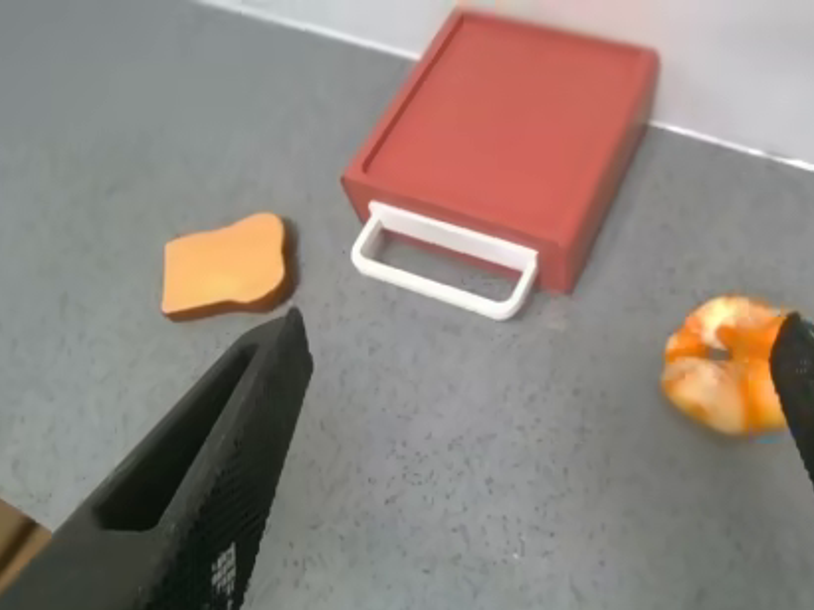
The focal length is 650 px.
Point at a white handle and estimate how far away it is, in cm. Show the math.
Pixel: (430, 230)
Edge pixels: (433, 296), (456, 226)
Size in the image = √((456 − 433)² + (296 − 226)²) = 74 px
Physical size ≈ 5.9 cm
Distance = focal length × physical size ÷ size in the image = 650 × 5.9 ÷ 74 = 51.8 cm
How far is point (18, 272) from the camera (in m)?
0.618
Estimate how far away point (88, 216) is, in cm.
63.8
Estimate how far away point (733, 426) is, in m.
0.458
